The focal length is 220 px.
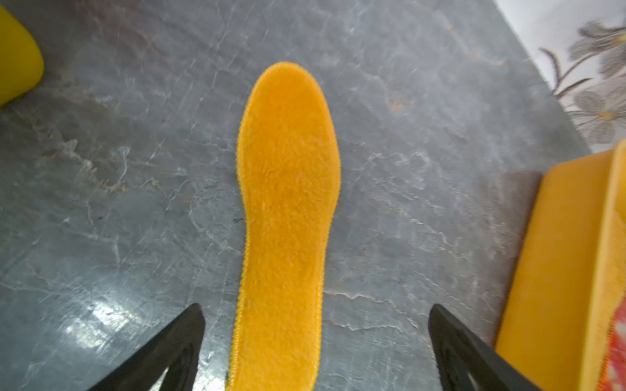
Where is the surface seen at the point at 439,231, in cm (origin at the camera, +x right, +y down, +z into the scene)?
(11.9, 3.6, 21.7)

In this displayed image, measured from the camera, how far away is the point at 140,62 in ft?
0.466

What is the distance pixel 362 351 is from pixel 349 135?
166mm

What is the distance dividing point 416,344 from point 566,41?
0.455 meters

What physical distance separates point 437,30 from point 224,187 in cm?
29.3

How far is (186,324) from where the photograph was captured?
0.080m

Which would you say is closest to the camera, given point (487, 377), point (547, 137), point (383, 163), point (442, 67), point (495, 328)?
point (487, 377)

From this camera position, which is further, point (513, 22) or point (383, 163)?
point (513, 22)

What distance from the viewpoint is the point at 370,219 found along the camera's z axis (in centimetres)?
19.0

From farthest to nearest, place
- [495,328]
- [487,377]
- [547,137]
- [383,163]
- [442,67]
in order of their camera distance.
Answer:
[547,137] → [442,67] → [495,328] → [383,163] → [487,377]

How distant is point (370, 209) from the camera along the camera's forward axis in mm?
191

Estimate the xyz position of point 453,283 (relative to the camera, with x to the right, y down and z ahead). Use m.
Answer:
(0.132, 0.083, 0.214)

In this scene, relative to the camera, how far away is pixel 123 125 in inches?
5.28

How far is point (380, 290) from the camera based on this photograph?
18.4cm

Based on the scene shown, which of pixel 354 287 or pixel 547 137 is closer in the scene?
pixel 354 287

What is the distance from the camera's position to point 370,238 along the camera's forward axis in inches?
7.36

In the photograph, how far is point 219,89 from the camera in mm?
158

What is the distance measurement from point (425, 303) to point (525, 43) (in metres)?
0.419

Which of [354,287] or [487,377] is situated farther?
[354,287]

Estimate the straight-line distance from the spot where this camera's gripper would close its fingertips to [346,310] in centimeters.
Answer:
8.5

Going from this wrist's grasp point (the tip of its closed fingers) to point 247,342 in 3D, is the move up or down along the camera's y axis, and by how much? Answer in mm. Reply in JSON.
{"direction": "down", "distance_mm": 38}

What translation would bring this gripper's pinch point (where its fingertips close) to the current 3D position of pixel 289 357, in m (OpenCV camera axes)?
(-0.020, 0.052, 0.049)

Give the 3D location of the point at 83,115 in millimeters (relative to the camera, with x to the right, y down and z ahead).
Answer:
(-138, -43, 128)

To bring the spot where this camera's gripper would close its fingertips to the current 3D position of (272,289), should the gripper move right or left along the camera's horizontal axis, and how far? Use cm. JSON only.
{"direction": "left", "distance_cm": 3.1}

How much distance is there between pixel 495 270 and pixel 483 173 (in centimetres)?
10.2

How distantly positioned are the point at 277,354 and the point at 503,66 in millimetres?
420

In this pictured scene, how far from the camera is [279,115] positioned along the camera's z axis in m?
0.163
